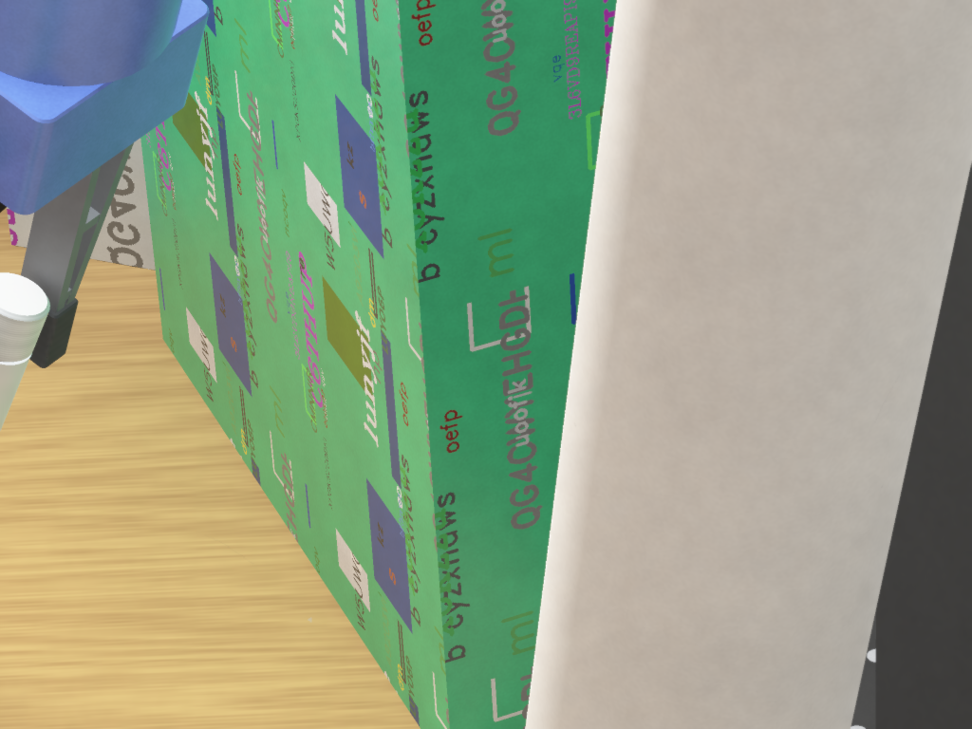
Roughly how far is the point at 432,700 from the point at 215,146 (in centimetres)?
16.5

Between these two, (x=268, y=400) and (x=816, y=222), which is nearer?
(x=816, y=222)

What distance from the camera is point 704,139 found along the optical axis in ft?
2.05

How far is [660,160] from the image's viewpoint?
63.5 centimetres

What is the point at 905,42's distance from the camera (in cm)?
60.7

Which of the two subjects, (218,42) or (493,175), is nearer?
(493,175)

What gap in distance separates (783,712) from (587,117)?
1.215 ft

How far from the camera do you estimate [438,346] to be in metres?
1.09

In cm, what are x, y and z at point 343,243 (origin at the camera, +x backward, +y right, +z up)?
(-112.6, -3.6, 3.0)

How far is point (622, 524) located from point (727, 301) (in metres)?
0.06

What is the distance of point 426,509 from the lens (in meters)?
1.12

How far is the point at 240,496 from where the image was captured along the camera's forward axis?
4.164ft

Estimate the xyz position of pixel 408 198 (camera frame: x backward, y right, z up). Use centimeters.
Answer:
(-106.4, -1.8, 3.9)

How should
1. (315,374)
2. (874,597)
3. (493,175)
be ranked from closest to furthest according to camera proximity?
(874,597)
(493,175)
(315,374)

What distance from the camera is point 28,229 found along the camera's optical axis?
4.501 feet

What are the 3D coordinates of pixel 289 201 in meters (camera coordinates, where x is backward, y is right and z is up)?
(-1.162, -0.050, 0.042)

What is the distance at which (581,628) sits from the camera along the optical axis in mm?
715

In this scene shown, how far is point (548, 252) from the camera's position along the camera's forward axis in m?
1.09

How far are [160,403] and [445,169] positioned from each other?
0.27 meters

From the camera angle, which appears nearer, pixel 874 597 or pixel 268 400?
pixel 874 597

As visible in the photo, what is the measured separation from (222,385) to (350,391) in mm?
130

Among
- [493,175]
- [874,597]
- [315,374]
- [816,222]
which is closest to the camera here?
[816,222]

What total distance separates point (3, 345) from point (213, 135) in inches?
5.74
